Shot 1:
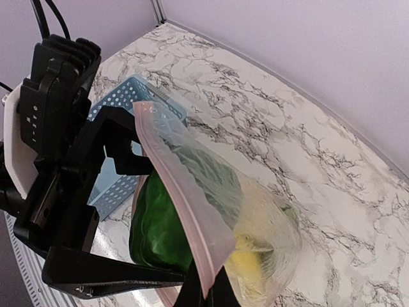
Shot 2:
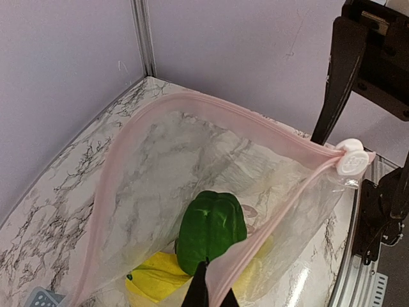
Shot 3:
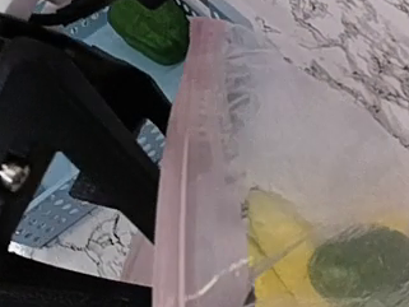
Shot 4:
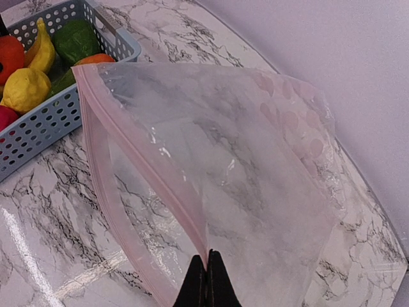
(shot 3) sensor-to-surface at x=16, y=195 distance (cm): 8.7
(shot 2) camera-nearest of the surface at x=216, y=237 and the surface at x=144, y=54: surface at x=216, y=237
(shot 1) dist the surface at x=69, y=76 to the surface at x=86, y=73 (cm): 1.3
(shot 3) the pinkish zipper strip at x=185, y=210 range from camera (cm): 9.5
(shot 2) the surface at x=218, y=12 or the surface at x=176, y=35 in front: surface at x=218, y=12
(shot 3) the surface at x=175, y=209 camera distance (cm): 9.5
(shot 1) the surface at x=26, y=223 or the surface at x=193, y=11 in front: surface at x=26, y=223
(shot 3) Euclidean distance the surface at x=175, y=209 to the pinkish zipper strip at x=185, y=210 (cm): 0.2
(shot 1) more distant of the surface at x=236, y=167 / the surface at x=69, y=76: surface at x=236, y=167
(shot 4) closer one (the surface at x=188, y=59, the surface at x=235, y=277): surface at x=235, y=277
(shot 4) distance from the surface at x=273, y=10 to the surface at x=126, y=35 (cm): 30.0
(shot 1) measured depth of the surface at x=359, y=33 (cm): 28.4
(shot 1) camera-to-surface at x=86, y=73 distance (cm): 7.5
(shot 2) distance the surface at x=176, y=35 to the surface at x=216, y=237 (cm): 57.7
